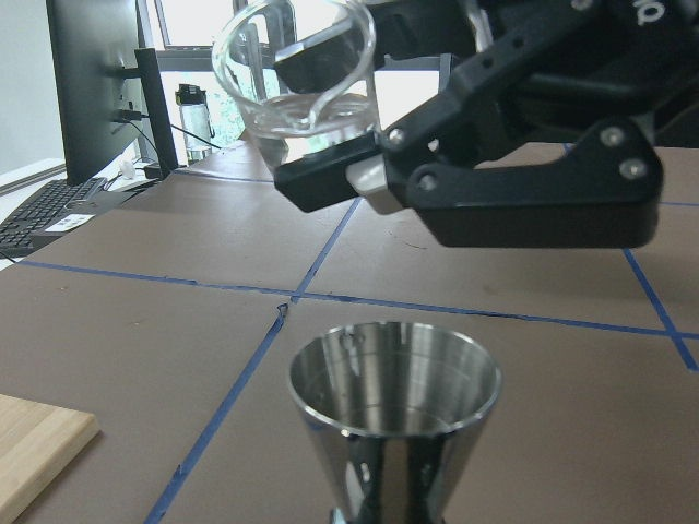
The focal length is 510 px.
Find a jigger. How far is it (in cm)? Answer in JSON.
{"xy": [397, 397], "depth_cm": 22.9}
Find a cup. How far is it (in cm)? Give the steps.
Position in the image: (292, 59)
Edges: (233, 98), (375, 42)
Size in the image = sqrt((375 - 233)^2 + (98 - 42)^2) = 153 px
Actual size: about 4.5 cm
Depth = focal length * actual size / size in the image = 510 * 4.5 / 153 = 15.0 cm
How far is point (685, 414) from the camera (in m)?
0.411
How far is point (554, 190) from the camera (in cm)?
12.0
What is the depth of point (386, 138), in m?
0.146
